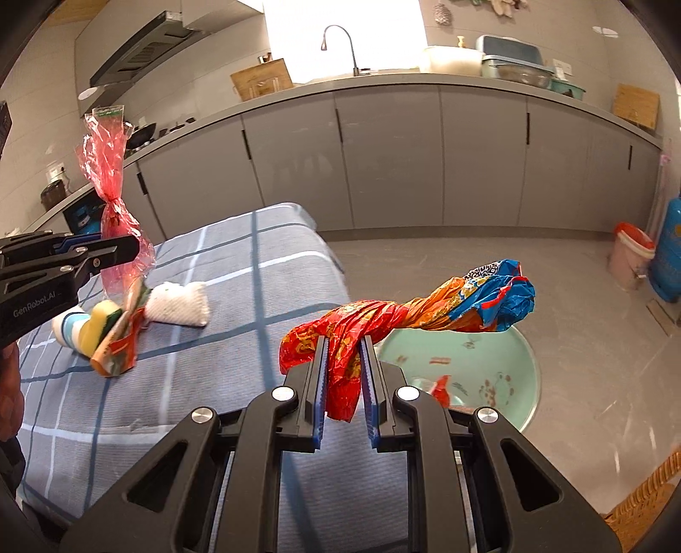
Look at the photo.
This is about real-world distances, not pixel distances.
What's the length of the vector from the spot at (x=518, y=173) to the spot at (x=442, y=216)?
438 millimetres
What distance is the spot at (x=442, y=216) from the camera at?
1130 millimetres
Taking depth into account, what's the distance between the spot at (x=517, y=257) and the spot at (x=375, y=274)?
678 millimetres
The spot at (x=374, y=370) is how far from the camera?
88 millimetres
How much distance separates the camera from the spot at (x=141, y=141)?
1229 millimetres
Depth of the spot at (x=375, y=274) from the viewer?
1079 millimetres
